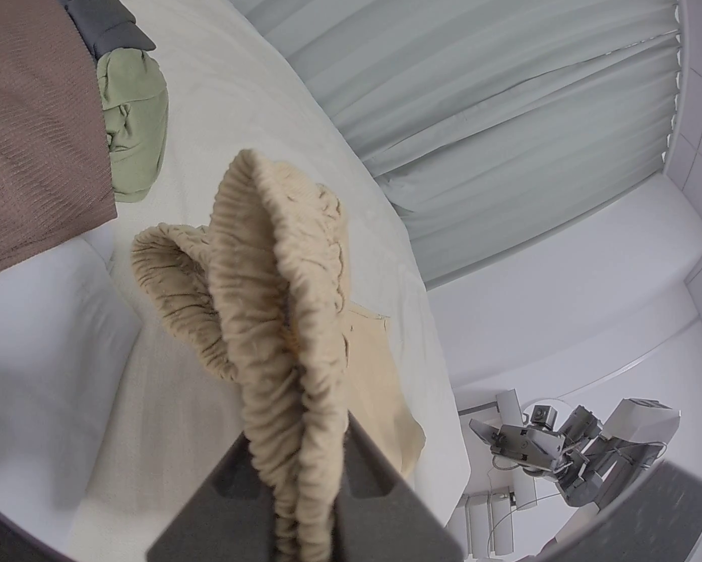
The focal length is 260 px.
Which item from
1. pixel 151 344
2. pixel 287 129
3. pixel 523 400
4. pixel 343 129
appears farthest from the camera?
pixel 523 400

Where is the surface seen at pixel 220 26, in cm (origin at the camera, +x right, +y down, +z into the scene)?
(-26.4, -57.7, 38.3)

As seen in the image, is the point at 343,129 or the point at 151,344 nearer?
the point at 151,344

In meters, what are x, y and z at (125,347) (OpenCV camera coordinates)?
(-0.125, 0.041, 0.112)

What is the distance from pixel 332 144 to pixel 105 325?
0.867m

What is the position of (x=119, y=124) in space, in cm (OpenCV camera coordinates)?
(-15.2, -10.7, 11.4)

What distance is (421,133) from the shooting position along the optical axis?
46.40 inches

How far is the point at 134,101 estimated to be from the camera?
0.121 meters

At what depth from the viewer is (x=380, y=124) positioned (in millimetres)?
1159

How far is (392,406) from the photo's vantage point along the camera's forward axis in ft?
1.286

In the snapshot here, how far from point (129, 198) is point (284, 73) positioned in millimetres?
823

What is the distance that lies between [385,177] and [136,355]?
1.478 m

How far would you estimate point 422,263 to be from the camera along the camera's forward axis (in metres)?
2.060

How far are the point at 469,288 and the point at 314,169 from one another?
6.660 feet

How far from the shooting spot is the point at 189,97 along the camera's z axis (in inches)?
9.04

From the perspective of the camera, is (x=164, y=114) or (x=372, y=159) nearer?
(x=164, y=114)

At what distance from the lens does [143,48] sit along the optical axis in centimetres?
13.2

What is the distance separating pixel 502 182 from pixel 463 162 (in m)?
0.343

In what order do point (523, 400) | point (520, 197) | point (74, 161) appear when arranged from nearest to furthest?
point (74, 161) < point (520, 197) < point (523, 400)

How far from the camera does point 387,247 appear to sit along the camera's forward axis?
0.875m

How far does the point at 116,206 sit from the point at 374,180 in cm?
131.3

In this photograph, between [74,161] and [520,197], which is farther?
[520,197]

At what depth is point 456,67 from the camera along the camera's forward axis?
3.042ft
